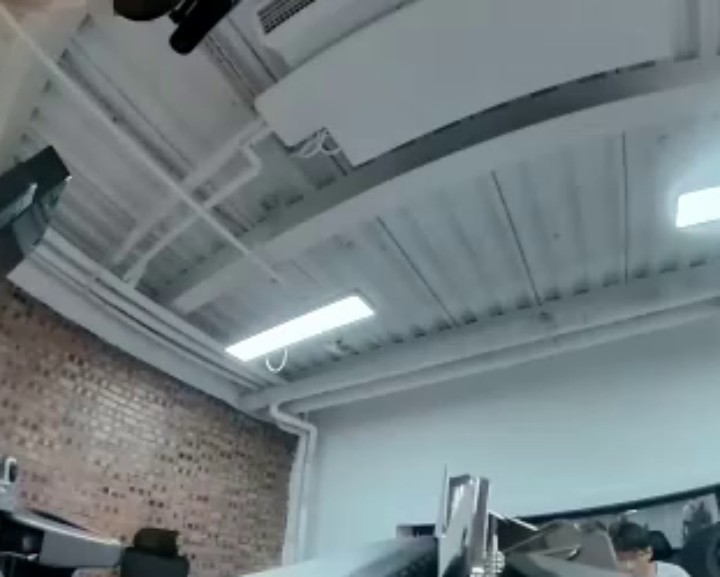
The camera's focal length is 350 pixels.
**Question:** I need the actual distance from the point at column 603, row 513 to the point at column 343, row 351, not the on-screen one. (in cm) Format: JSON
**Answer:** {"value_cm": 240.1}

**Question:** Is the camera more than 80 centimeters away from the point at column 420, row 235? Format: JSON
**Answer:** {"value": true}

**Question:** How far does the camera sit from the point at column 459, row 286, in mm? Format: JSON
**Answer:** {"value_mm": 2342}

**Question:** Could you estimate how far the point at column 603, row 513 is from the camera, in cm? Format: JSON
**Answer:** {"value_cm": 152.1}

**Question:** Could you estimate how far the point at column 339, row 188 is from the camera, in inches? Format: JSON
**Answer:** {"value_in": 69.1}

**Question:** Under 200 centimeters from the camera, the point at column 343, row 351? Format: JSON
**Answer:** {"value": false}

